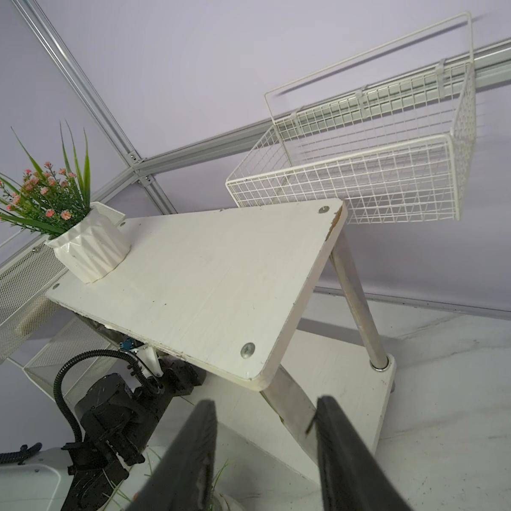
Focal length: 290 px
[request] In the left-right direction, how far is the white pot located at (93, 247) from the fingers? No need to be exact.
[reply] left by 25cm
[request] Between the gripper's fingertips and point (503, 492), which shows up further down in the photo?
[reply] point (503, 492)
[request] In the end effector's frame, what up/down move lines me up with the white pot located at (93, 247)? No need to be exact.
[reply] down by 10cm
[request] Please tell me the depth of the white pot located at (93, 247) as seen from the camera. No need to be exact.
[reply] approx. 42cm
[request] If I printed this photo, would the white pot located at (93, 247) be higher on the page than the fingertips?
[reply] yes
